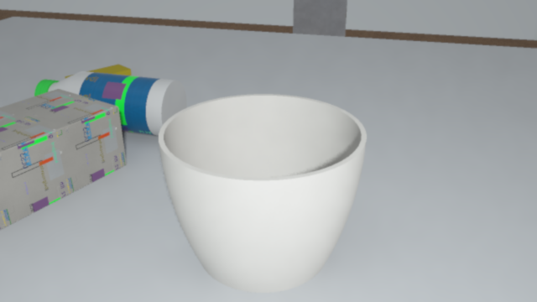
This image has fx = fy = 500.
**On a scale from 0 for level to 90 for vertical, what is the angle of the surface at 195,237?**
~76 deg

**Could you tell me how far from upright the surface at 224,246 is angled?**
~12 deg

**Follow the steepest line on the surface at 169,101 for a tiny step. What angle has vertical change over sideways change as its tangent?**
~90 deg

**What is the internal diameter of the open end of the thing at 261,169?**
~0.11 m

